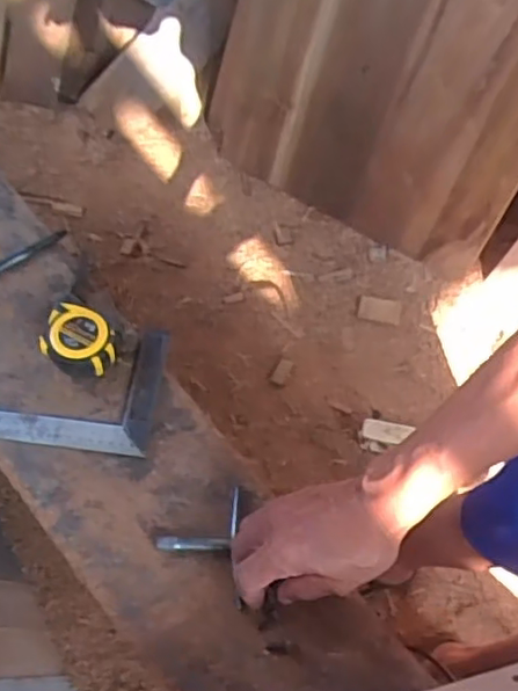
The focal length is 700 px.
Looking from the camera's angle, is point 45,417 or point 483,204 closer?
point 45,417

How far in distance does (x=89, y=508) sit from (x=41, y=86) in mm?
1286

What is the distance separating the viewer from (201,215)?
5.154 feet

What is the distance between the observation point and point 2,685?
803 mm

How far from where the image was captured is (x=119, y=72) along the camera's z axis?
155.7 cm

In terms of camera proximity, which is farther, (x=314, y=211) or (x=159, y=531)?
(x=314, y=211)

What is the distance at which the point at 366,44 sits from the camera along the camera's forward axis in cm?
135.7

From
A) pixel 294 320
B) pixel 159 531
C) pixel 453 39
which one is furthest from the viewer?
pixel 294 320

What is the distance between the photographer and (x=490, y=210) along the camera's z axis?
1367 millimetres

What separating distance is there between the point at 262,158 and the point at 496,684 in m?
1.30

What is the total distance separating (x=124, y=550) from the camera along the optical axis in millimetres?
582

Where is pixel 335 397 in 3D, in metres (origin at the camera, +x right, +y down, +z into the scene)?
(0.144, 0.103, 1.351)

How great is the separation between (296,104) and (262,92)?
83 millimetres

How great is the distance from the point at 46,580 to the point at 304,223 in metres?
0.92

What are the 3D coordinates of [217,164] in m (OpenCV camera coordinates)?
(-0.099, -0.393, 1.638)

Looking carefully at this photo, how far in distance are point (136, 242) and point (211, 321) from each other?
244 millimetres

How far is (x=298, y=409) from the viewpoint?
1.34m

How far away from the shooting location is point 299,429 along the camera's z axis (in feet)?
4.34

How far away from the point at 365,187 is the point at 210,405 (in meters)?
0.54

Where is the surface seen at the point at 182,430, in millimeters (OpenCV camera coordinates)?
(-72, 80, 640)

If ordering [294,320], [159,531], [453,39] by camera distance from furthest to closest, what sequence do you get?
[294,320], [453,39], [159,531]

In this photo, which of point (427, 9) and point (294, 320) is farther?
point (294, 320)

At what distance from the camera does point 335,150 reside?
4.911 feet
